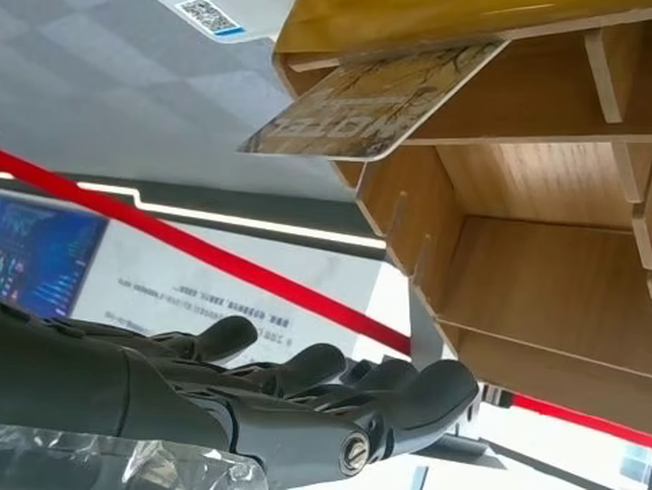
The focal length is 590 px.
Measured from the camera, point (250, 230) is 399.7 centimeters away.
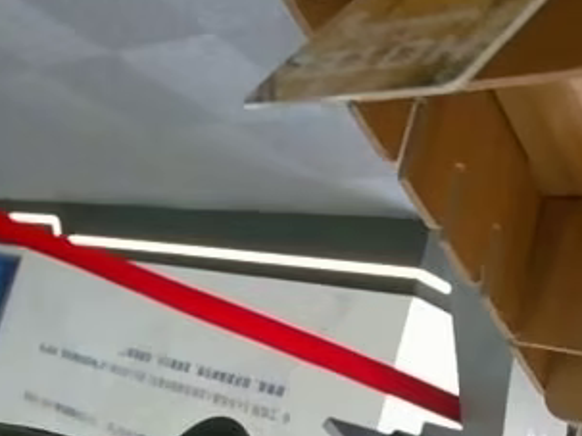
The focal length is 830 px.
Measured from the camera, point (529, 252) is 27.4 centimeters away.
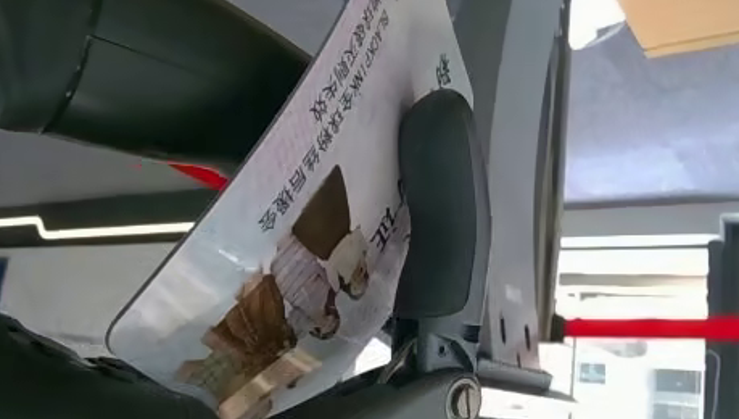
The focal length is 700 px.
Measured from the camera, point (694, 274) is 352.9 centimeters away.
